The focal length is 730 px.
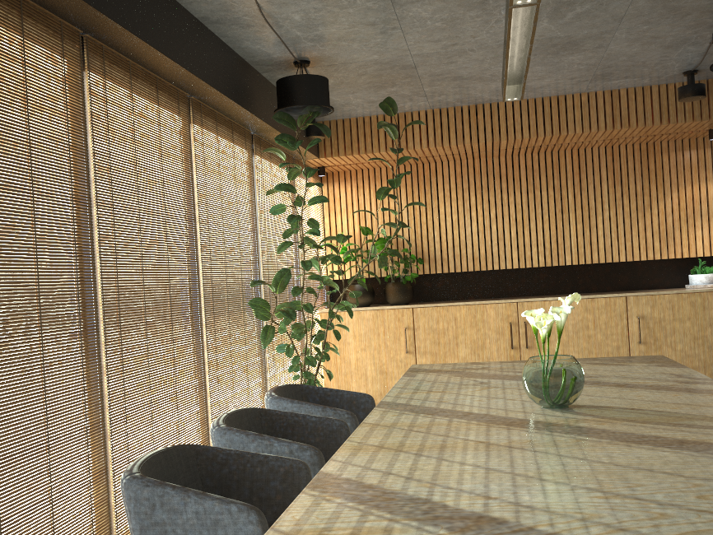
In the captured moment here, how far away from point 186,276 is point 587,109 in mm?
4911

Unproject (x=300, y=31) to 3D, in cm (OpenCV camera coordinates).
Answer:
(-42, -177, 551)

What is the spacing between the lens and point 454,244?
9396mm

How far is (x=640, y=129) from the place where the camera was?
8.07 m

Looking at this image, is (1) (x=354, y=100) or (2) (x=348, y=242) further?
(2) (x=348, y=242)

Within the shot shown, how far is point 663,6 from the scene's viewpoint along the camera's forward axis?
217 inches

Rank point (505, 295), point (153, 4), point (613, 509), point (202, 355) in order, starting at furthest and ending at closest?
point (505, 295)
point (202, 355)
point (153, 4)
point (613, 509)

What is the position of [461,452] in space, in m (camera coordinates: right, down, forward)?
(0.39, 0.70, 2.74)

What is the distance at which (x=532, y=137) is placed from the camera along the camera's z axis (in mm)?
8135

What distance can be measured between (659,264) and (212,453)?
745 centimetres

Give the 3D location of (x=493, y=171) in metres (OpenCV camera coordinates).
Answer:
(1.77, -1.24, 9.52)

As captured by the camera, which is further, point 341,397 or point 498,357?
point 498,357

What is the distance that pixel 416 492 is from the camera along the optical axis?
2254 mm

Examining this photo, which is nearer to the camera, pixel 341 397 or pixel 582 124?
pixel 341 397

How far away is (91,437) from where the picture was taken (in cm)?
385

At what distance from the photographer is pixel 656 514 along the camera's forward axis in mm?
1933

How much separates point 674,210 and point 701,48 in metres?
2.71

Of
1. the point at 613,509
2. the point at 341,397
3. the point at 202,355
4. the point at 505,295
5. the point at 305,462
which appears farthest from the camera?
the point at 505,295

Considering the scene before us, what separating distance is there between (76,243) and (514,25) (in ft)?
8.62

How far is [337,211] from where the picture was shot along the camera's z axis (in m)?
9.68

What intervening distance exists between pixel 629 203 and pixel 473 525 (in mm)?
8051

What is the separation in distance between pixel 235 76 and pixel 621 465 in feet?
14.5

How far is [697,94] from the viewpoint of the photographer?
7.32m
